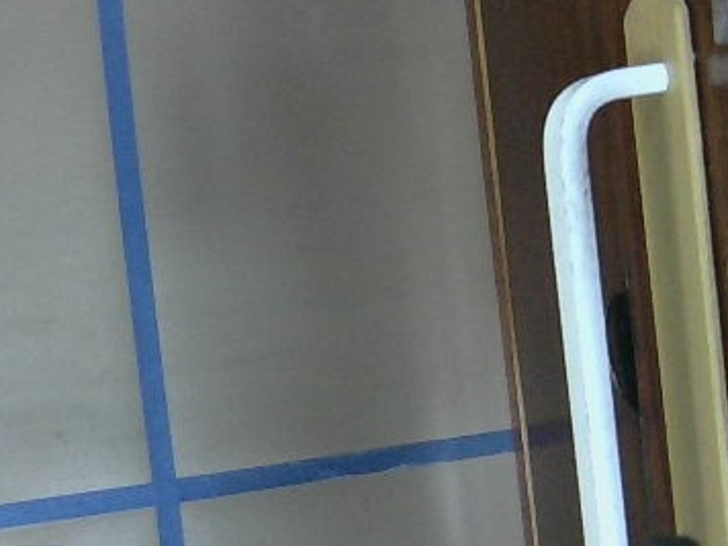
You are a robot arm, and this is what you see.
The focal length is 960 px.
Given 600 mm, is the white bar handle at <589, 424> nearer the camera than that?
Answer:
yep
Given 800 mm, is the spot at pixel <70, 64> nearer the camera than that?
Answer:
yep
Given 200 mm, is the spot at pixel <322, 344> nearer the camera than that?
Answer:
nope
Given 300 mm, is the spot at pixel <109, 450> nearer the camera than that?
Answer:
nope
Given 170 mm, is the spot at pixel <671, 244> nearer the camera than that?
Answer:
nope
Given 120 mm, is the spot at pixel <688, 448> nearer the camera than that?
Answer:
nope
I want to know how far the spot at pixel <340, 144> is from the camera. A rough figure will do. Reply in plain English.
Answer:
Its depth is about 402 mm.
